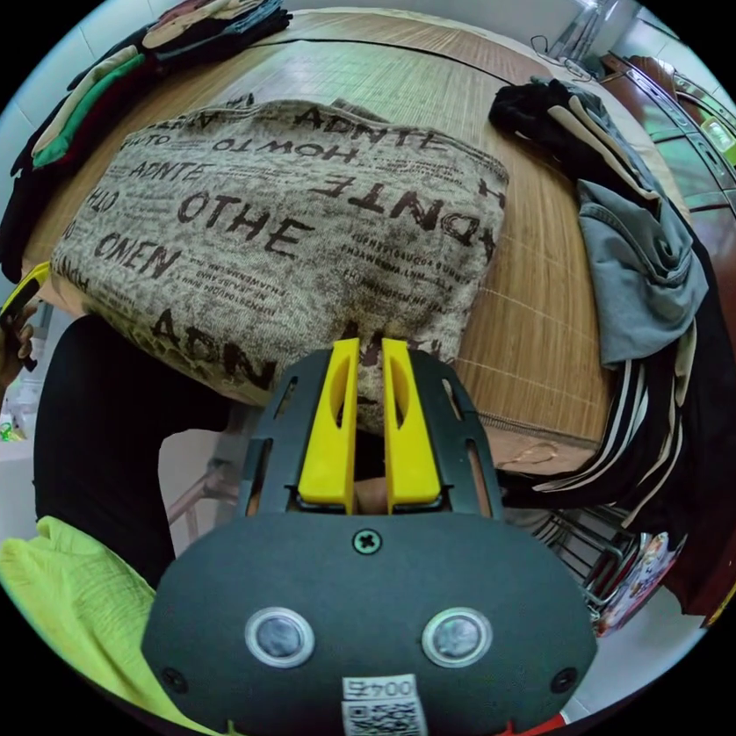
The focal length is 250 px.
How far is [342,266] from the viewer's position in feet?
0.65

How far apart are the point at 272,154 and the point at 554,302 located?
41.6 centimetres

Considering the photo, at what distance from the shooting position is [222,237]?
0.20m

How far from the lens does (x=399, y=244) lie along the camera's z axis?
0.20m

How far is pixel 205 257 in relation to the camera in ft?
0.64

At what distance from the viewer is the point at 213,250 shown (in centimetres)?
19.6

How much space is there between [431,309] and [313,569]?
18.8 centimetres

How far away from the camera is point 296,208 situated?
0.21 meters

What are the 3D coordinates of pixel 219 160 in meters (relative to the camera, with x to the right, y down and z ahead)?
(-0.212, -0.286, 0.230)

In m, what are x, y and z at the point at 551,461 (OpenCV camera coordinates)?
(0.244, 0.128, 0.261)

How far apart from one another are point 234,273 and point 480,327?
0.803 feet

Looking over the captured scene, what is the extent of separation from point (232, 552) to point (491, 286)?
0.29 metres

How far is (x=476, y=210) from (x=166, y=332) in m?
0.33

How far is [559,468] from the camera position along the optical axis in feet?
0.90

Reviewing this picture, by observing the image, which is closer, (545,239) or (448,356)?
(448,356)

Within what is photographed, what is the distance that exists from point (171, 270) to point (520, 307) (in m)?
0.37

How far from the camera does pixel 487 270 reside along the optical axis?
0.21 meters

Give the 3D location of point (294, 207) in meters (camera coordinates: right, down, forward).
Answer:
(-0.074, -0.158, 0.207)

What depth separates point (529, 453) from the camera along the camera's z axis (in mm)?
251
